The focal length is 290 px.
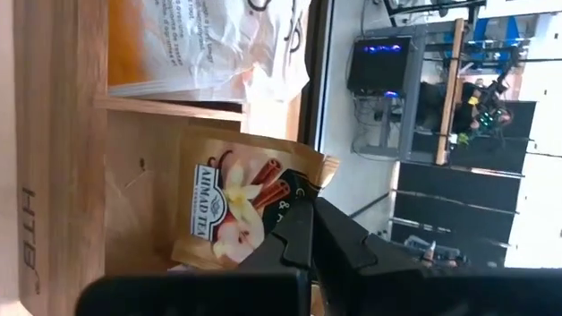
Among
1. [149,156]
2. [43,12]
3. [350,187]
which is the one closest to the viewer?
[43,12]

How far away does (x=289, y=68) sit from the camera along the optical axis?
0.391 feet

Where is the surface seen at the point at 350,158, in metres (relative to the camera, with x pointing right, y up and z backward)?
(0.656, -0.008, -2.734)

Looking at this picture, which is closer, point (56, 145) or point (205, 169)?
point (56, 145)

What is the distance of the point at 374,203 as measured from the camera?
11.623 feet

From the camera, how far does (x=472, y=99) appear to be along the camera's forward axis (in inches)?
102.78

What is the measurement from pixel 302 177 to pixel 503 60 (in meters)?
3.792

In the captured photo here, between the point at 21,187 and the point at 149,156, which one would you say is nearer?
the point at 21,187

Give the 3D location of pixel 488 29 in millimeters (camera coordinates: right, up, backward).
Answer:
(2307, 1426, -3150)

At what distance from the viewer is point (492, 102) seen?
273.0 centimetres

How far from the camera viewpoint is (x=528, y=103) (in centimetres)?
297.4

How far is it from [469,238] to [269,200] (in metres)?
4.153

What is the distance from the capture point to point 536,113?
9.650ft

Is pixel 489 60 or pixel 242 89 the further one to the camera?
pixel 489 60

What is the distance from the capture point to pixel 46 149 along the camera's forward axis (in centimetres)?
10.2

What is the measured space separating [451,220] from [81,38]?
4139 millimetres

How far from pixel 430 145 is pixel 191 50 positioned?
2762 mm

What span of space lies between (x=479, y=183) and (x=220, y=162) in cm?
399.3

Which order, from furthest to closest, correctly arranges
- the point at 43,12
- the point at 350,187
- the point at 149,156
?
the point at 350,187
the point at 149,156
the point at 43,12

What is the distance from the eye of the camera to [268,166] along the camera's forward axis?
0.112 m

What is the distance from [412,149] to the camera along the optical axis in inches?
101.97

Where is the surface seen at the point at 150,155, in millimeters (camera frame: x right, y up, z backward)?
(-65, 1, -146)

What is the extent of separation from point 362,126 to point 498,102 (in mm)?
1373
